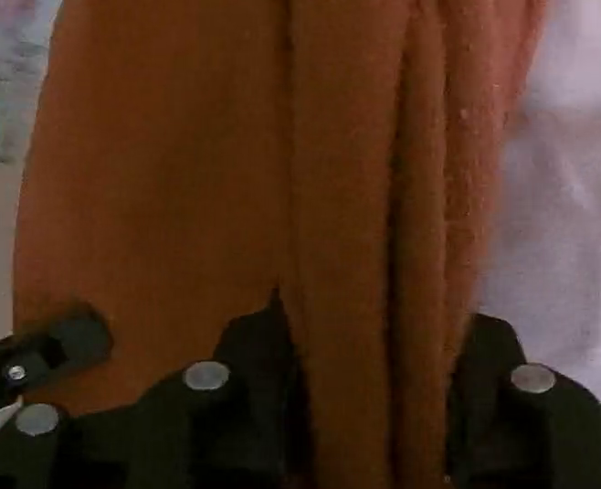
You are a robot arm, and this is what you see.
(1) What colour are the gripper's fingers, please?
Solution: Black, with silvery round fasteners
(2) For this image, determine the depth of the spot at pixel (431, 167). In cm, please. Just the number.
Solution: 8.5
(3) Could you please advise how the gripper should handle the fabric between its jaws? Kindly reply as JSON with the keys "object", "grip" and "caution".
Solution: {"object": "soft, folded fabric", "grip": "hold the gathered folds gently but firmly between both fingers", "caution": "move slowly and avoid snagging or pulling the cloth on the gripper's edges"}
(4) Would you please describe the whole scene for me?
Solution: A close-up view shows a rust-brown piece of soft fabric, with several lengthwise folds gathered between the black fingers of a gripper. A pale, whitish surface or cloth lies to the right, and a light area with a faint pattern shows at the upper left. The image is rather dim and slightly blurry.
